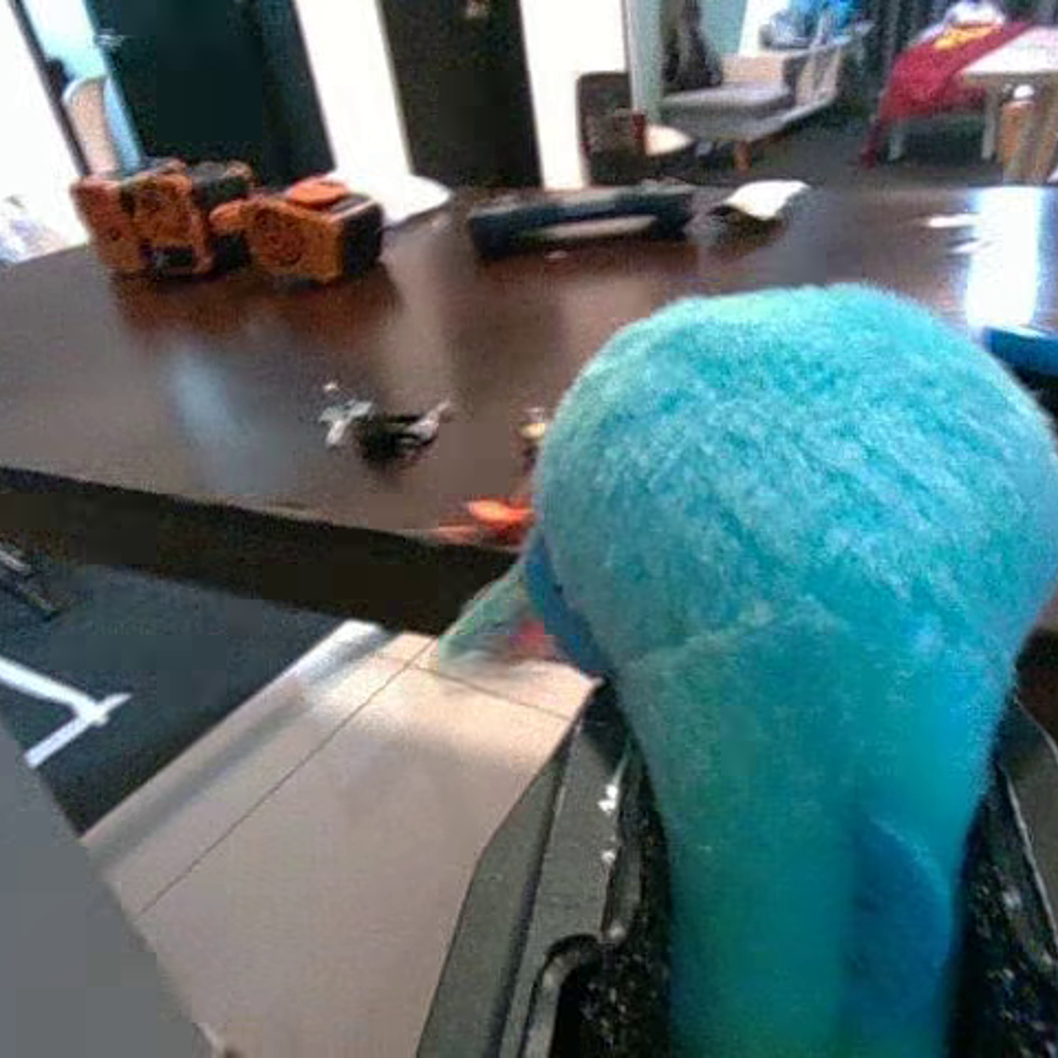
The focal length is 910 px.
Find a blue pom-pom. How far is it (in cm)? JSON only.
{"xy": [794, 616], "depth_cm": 7.0}
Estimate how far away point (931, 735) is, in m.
0.070
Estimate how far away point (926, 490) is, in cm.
7.5
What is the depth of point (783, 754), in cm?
7.1
